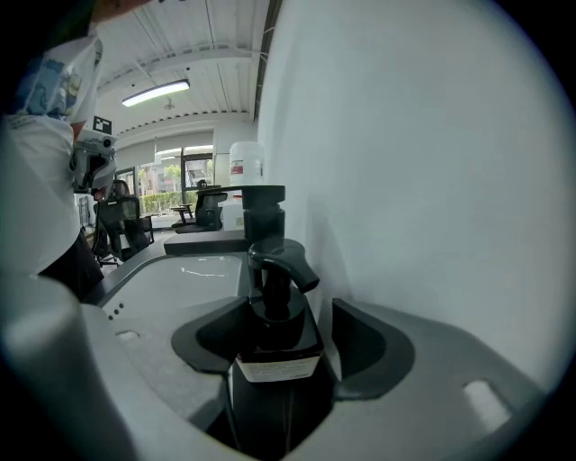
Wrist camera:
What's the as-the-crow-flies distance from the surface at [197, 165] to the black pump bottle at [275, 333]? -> ~4.22 m.
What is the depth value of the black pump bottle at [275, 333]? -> ~0.09 m.
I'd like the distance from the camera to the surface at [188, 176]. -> ~3.04 m.
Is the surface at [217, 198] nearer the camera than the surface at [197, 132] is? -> Yes.
